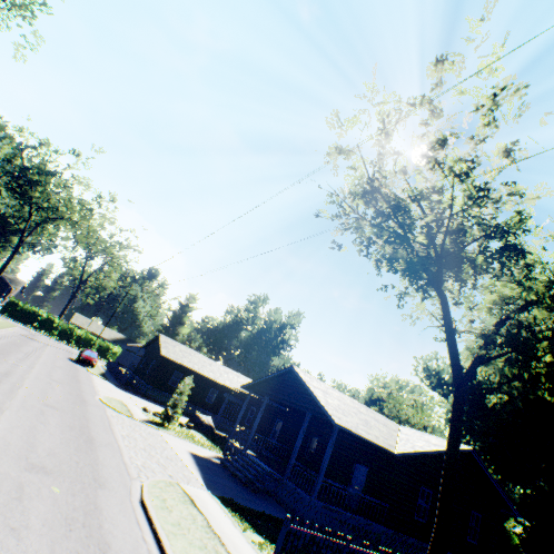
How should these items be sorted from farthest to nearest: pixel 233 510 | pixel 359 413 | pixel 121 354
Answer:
pixel 121 354 > pixel 359 413 > pixel 233 510

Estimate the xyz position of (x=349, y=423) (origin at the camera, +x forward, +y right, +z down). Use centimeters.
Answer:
(1892, 384, 745)

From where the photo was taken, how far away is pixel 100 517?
8998 mm

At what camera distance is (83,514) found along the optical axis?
878cm

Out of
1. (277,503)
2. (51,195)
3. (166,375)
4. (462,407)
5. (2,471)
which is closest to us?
(2,471)

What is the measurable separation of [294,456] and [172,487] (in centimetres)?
824

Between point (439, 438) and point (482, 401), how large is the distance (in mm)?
12779

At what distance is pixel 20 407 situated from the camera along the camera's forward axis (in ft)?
47.9

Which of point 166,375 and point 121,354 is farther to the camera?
point 121,354

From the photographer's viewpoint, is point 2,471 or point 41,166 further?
point 41,166

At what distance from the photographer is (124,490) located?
1128 cm

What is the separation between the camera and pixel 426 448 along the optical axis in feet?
67.9

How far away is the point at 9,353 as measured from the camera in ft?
85.9

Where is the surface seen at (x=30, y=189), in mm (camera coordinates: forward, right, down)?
(45276, -30753, -11187)

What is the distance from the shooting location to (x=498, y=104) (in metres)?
11.0

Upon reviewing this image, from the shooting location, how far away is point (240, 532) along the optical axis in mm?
12043

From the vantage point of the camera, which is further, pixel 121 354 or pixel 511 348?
pixel 121 354

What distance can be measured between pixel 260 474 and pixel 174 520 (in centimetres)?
1092

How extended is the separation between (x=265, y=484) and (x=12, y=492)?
13.5m

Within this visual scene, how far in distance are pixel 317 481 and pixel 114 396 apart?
18176 millimetres

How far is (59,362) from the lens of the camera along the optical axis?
3433cm

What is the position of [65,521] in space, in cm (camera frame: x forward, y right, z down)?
(812, -441, 507)

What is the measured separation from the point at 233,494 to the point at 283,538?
6.46 meters
